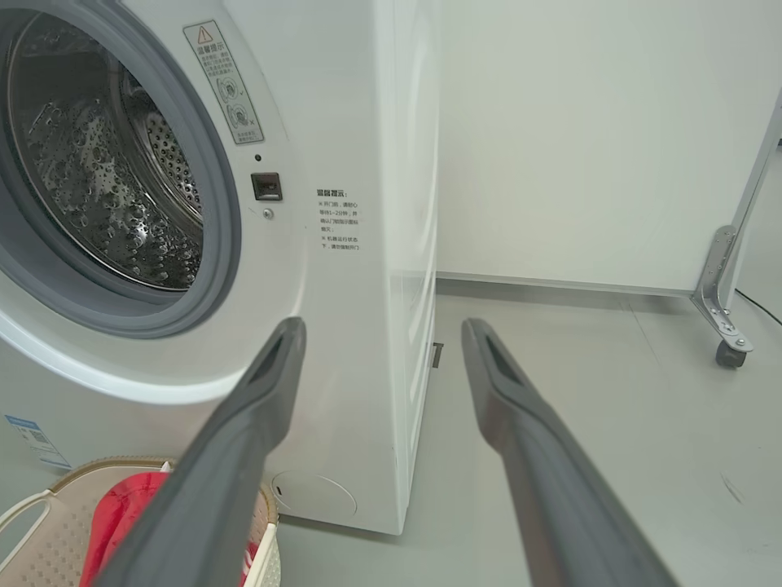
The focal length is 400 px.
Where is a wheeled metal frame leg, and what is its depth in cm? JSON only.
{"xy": [735, 347], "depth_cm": 73.9}
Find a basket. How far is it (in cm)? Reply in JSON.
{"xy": [44, 561], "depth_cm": 43.3}
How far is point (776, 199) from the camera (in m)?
1.55
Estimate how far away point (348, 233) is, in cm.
29.5
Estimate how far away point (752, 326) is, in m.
0.87
